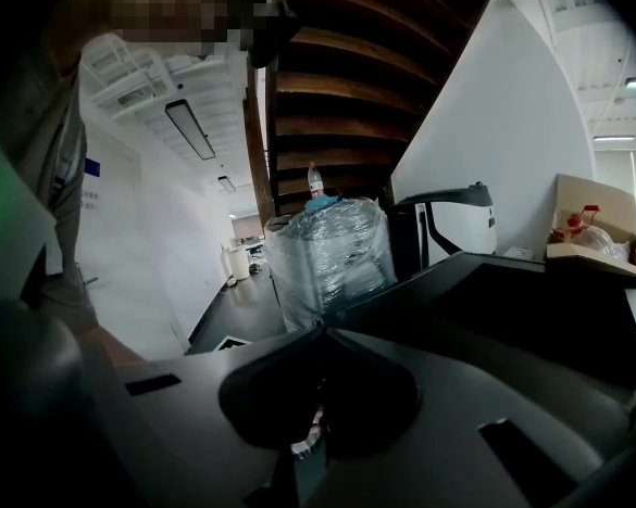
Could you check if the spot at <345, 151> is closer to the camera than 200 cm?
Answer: yes
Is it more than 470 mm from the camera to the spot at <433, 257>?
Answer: yes
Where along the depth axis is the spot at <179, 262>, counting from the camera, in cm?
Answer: approximately 180.9 cm
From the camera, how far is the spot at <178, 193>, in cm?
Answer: approximately 201.1 cm
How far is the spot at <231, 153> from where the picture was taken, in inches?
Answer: approximately 99.4 in
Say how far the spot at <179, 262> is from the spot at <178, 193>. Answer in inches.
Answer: approximately 42.8 in
